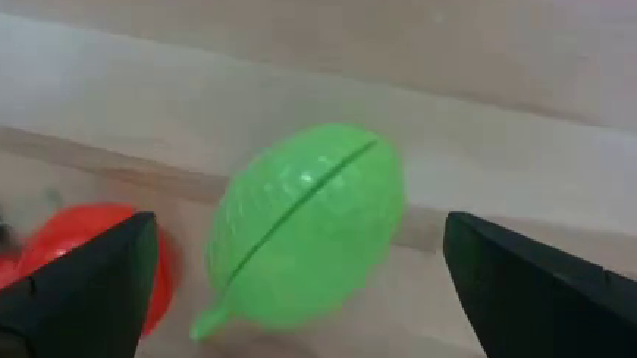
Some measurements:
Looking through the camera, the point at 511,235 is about 10.0 cm away.
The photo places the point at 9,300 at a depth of 6.1 cm.
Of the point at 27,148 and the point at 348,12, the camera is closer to the point at 348,12.
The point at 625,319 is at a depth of 7.0 cm.
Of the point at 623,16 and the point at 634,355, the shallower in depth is the point at 634,355.
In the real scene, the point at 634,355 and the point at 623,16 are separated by 10.7 cm, point to point.
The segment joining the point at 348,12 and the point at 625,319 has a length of 11.0 cm.
